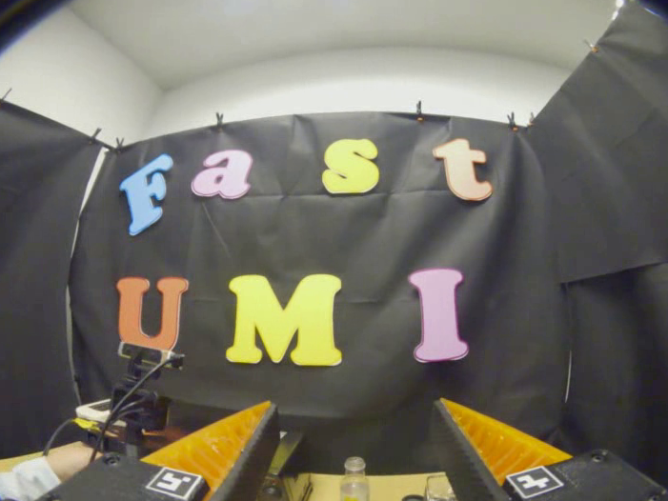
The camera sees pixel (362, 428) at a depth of 0.746 m.
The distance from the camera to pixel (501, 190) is 0.902 m.
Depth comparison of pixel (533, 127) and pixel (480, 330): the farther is pixel (533, 127).
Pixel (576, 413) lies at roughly 0.549 m from the camera.
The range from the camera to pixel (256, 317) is 0.880 m.
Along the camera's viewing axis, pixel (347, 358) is 0.818 m out.
